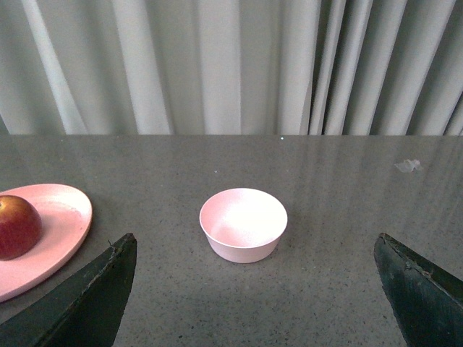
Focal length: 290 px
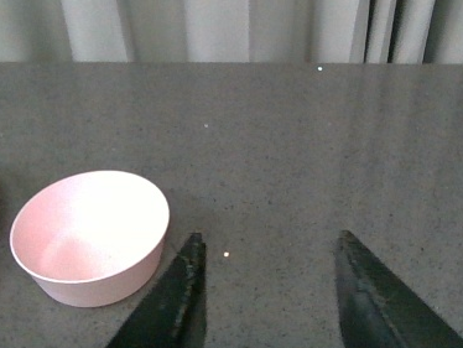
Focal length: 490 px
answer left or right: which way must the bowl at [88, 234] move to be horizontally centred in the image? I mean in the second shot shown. right
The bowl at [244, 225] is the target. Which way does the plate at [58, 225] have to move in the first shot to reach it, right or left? right
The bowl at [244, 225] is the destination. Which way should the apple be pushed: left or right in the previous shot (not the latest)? right
